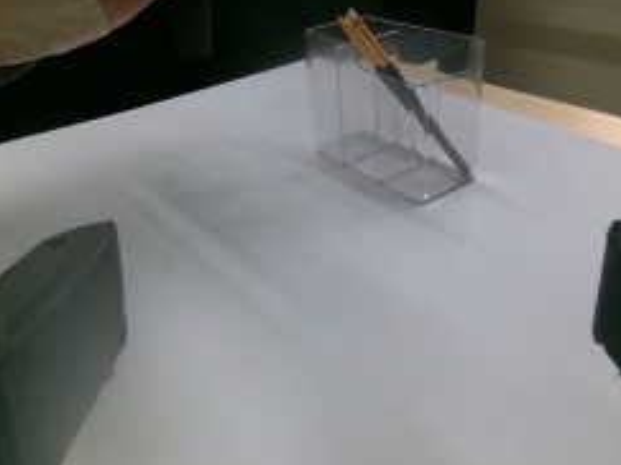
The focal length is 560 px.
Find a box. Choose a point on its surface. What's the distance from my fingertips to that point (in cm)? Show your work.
Where the fingertips would meet: at (355, 244), depth ≈ 11.2 cm
Box: at (397, 118), depth ≈ 36.2 cm
Forward = object depth - fingertip depth = 36.2 - 11.2 = 25.0 cm
Right of the fingertips ≈ 4.7 cm
Down from the fingertips ≈ -6.7 cm
Straight-line distance = √(forward² + right² + down²) = √(25.0² + 4.7² + (-6.7)²) = 26.3 cm
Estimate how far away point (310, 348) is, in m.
0.27
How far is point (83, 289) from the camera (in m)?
0.08
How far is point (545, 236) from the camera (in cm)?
33.6
